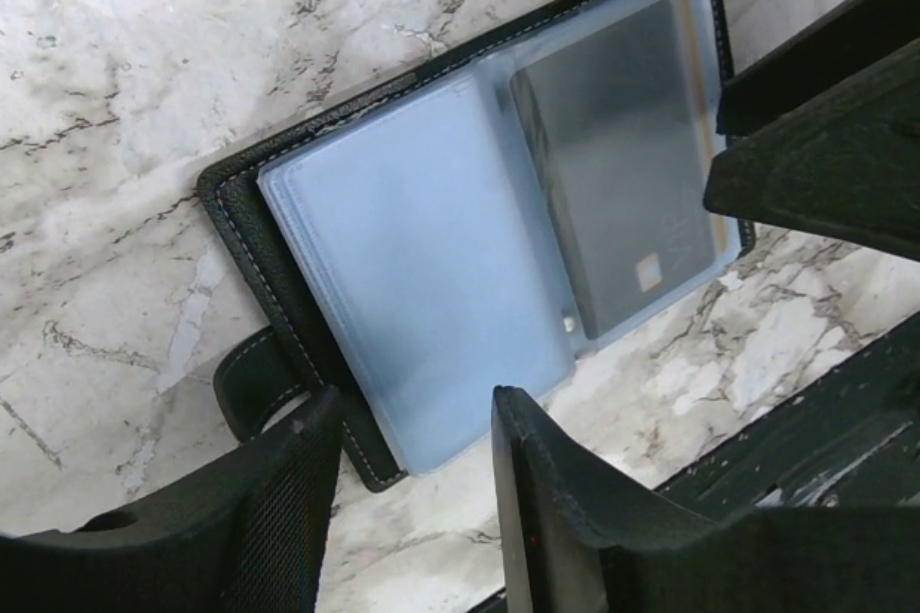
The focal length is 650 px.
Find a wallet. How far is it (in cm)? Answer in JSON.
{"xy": [466, 226], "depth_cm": 16.9}
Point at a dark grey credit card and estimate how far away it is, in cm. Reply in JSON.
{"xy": [601, 95], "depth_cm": 17.3}
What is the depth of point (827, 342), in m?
0.28
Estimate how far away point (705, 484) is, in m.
0.28
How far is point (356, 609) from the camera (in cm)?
20.7
